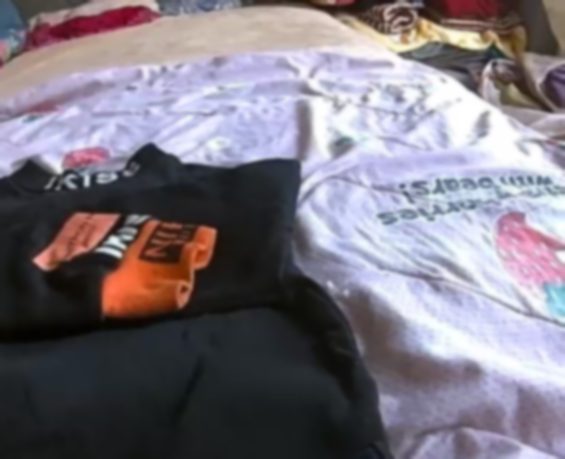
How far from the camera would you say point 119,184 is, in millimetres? Estimated at 390 millimetres.
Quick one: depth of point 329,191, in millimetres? Point 329,191 sits about 392 millimetres away.
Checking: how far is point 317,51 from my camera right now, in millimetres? Maybe 753 millimetres.
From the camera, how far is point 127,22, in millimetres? The depth is 1558 millimetres.
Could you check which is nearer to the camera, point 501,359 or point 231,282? Point 501,359 is the nearer one.
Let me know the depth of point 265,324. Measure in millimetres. Approximately 247 millimetres.
